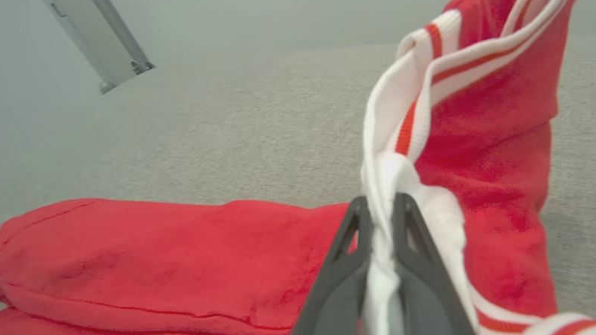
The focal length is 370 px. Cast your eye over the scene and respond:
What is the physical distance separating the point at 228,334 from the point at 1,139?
3.408 feet

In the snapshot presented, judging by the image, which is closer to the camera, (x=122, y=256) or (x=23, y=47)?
(x=122, y=256)

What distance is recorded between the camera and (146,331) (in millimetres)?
201

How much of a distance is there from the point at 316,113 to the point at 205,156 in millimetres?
99

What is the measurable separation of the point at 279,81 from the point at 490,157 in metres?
0.295

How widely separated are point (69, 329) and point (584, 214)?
279mm

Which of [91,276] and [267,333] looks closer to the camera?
[267,333]

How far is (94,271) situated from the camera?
234 millimetres

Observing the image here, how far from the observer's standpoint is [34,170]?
1.531ft

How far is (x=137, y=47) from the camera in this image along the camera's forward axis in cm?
120.1

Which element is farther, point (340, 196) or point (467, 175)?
point (340, 196)

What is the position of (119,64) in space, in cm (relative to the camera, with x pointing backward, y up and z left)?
(-119.3, 29.8, 50.7)

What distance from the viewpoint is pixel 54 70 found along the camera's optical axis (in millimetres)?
1065

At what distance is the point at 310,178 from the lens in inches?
9.99

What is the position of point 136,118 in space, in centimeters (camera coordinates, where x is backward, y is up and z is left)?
(-46.9, 5.6, 18.1)

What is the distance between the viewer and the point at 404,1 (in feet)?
2.200

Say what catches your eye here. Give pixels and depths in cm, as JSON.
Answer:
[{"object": "garment", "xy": [189, 260], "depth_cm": 21.7}]

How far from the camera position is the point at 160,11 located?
1.043 meters
